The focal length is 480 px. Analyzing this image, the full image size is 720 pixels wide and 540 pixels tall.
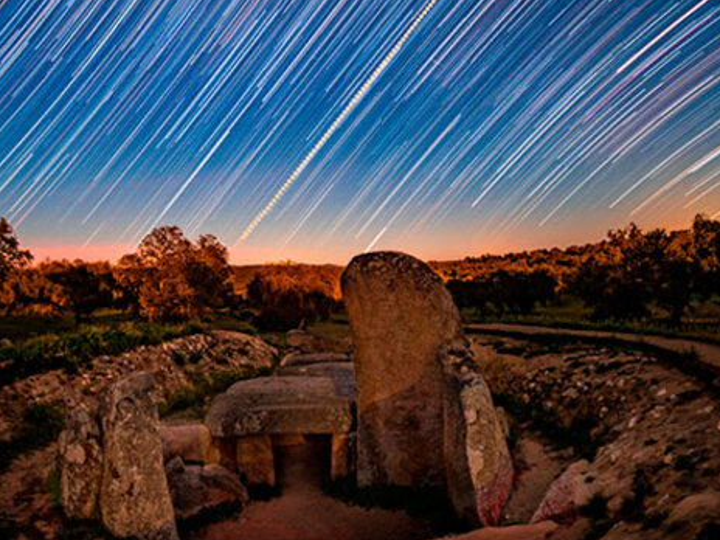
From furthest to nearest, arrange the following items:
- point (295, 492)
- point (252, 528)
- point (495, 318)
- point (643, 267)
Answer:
1. point (495, 318)
2. point (643, 267)
3. point (295, 492)
4. point (252, 528)

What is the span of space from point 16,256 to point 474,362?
108 ft

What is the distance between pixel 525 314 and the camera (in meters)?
44.0

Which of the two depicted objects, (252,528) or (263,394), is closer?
(252,528)

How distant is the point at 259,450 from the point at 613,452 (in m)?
7.39

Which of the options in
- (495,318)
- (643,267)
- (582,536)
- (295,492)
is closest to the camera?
(582,536)

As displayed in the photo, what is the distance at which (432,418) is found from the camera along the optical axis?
35.3ft

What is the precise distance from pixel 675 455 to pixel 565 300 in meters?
58.8

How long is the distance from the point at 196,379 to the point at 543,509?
16.2 meters

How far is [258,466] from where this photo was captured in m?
11.1

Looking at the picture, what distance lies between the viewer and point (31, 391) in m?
13.0

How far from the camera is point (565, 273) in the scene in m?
65.8

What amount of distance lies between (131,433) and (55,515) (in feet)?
6.51

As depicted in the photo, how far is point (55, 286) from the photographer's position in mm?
40923

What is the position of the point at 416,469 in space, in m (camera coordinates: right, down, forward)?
(1.19, 4.43, 10.61)

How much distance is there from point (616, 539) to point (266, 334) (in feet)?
102

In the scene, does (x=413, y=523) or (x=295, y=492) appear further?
(x=295, y=492)

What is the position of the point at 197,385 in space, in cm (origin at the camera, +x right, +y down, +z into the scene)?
(-715, 509, 1997)

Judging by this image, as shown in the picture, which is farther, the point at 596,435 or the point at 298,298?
the point at 298,298

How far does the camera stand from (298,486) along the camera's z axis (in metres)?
11.2

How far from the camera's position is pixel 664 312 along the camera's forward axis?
43356 mm

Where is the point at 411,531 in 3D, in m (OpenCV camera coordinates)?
(0.91, 4.88, 8.89)

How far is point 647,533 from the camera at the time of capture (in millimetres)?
5771
